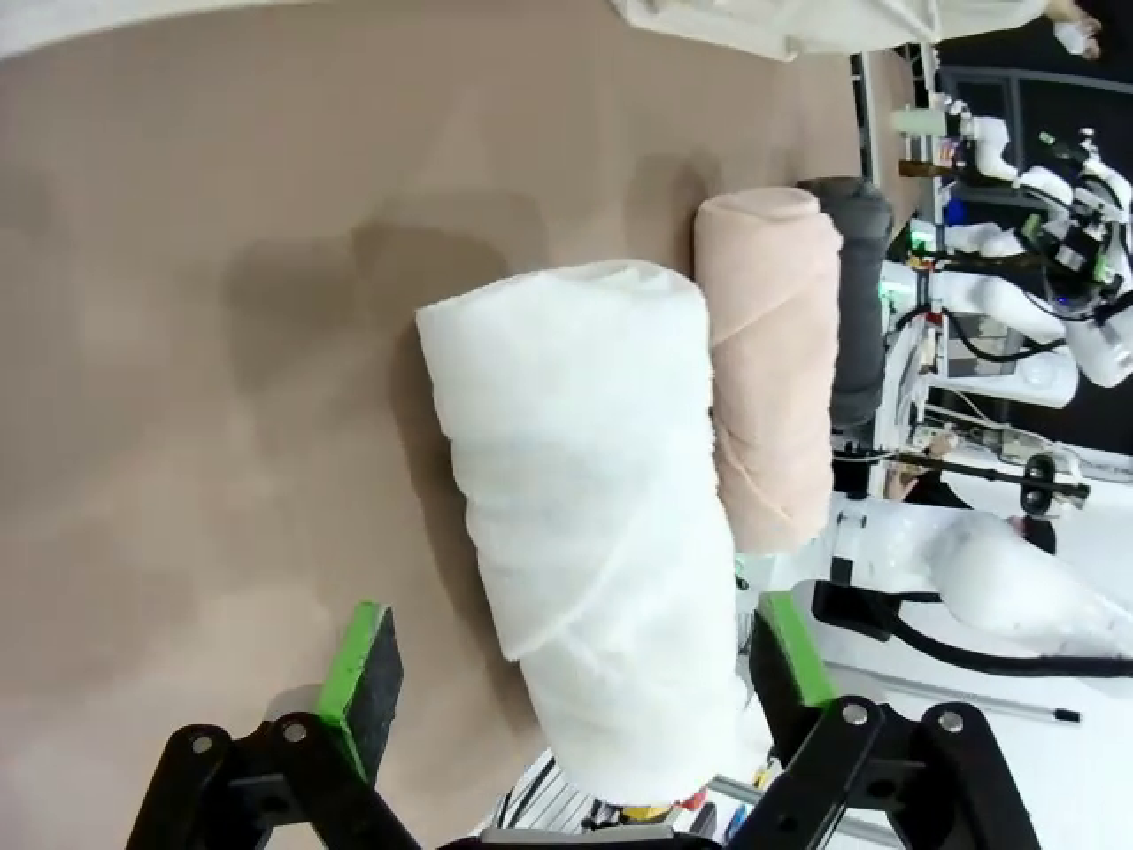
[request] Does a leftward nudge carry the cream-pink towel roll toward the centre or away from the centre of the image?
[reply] Toward the centre
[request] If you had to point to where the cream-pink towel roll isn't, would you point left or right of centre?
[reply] Left
